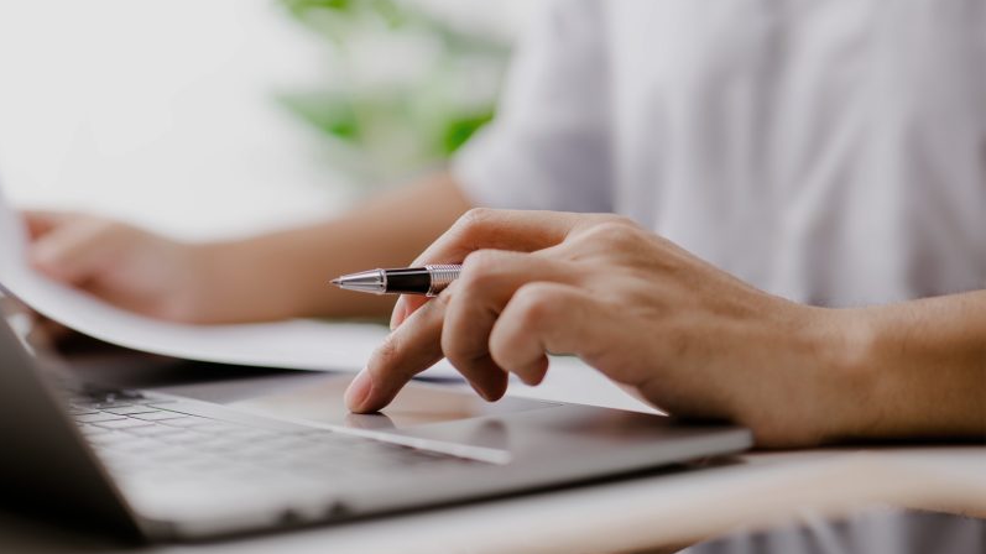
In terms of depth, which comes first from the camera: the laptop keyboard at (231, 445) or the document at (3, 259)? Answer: The laptop keyboard.
